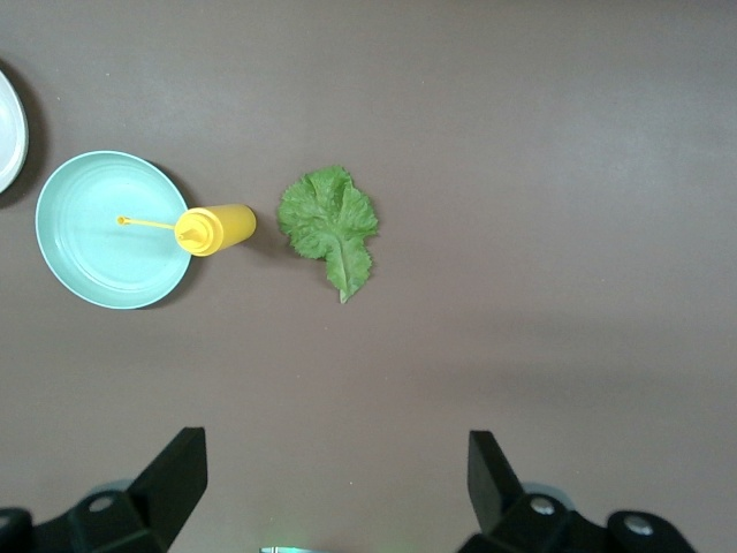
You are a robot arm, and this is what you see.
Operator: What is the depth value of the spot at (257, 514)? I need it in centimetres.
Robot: 65.6 centimeters.
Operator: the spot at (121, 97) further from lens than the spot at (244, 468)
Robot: No.
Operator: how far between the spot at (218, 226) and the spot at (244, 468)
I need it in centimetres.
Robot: 38.7 centimeters.
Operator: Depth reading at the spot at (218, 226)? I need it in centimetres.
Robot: 43.5 centimeters.
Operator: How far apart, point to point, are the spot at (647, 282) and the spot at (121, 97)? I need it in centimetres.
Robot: 71.0 centimeters.
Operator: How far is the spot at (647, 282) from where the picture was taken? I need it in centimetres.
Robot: 57.7 centimeters.
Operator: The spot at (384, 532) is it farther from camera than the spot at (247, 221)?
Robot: Yes.
